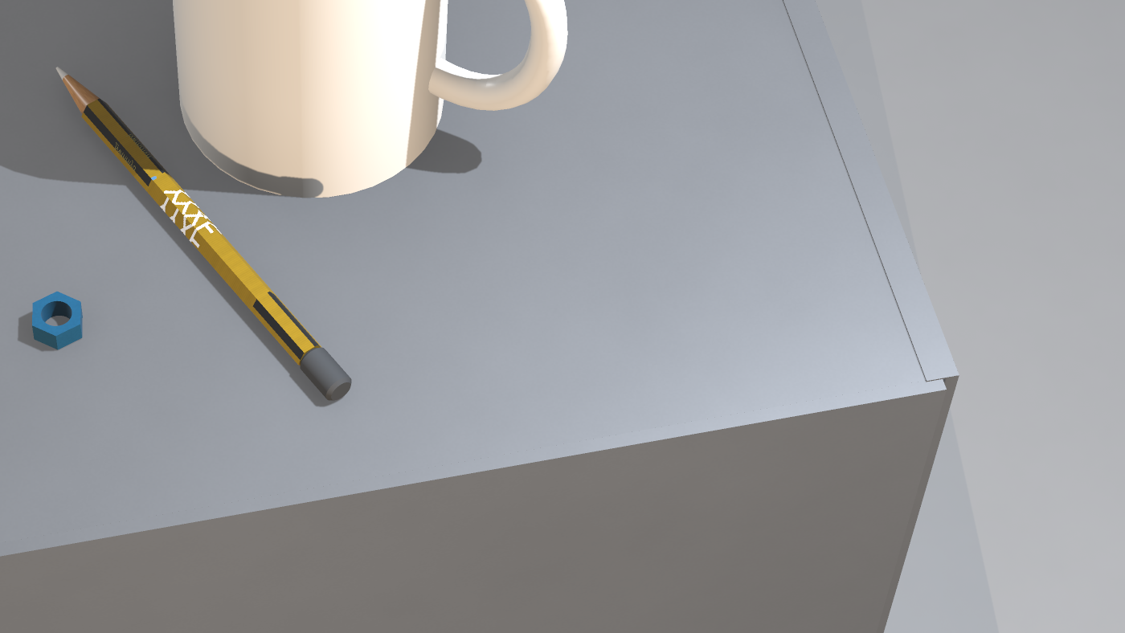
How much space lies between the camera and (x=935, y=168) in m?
2.234

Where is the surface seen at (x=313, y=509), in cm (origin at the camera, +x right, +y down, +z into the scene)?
(-6.5, 5.1, 78.9)

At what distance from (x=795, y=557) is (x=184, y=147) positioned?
21.2 centimetres

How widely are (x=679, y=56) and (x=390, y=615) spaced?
0.603ft

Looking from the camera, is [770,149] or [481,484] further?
[770,149]

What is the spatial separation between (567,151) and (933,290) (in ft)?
4.388

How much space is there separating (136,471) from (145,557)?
23mm

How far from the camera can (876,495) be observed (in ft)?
2.809

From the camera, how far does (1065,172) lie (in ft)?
7.346

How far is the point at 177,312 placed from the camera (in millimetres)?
818

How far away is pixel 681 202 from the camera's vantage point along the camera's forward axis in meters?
0.850

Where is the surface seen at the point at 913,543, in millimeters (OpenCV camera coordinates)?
(238, 154, 2044)

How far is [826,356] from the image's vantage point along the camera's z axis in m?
0.822

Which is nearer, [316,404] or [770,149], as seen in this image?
[316,404]

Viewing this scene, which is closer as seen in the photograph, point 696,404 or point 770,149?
point 696,404

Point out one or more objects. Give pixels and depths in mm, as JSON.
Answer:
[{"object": "pencil", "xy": [210, 242], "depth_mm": 822}]

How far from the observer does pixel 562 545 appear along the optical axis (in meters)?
0.836

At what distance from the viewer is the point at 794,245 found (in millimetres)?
843
